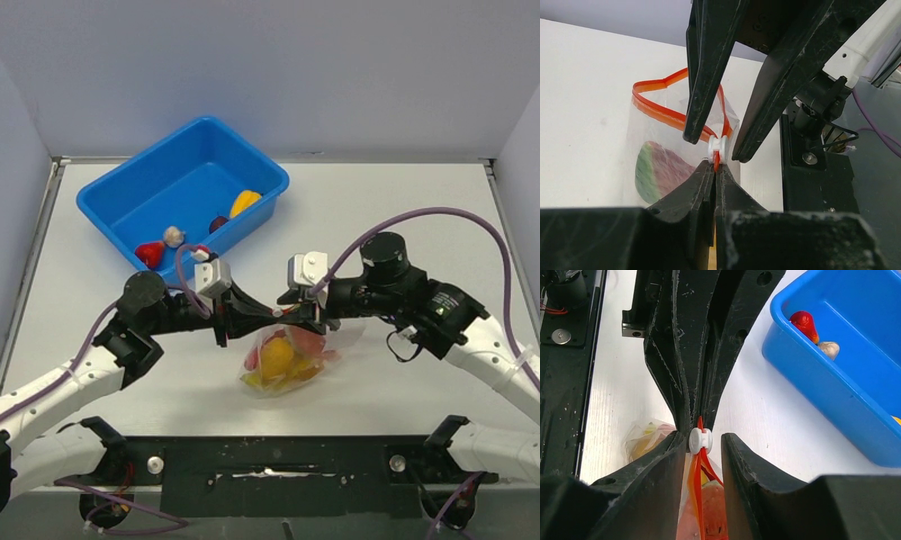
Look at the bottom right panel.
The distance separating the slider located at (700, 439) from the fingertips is 0.4cm.
